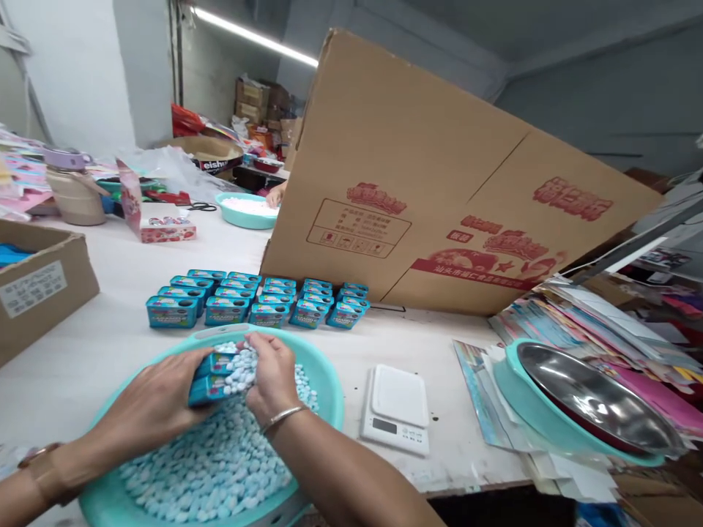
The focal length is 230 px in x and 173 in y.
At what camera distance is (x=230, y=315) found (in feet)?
1.679

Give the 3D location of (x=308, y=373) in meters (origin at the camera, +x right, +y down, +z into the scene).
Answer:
(-0.086, 0.287, 0.451)

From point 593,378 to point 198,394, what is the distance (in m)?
0.902

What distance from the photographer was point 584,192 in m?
0.584

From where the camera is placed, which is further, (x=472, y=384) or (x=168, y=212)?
(x=168, y=212)

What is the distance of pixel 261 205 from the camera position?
1.124 meters

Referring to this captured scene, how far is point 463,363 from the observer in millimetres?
708

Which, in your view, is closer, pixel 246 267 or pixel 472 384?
pixel 472 384

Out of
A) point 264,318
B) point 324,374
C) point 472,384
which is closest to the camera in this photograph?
point 324,374

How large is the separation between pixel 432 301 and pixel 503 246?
0.332 metres

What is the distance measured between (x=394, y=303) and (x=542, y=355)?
1.495 feet

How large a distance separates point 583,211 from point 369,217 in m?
0.583

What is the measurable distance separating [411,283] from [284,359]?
0.537m

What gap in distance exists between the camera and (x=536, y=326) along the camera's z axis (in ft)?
2.674

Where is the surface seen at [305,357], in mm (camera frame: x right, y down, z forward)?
(-93, 251, 458)

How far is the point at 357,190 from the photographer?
0.509 meters

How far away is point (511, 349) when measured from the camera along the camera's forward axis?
57.8 centimetres

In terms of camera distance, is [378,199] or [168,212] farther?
[168,212]

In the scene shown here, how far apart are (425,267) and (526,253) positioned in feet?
1.079

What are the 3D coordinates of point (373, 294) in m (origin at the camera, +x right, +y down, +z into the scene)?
(0.076, 0.143, 0.786)

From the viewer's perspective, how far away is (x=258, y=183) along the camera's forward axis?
126.83 inches

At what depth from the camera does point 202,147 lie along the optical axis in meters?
1.673

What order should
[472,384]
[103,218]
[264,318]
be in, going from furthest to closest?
[103,218] > [472,384] > [264,318]
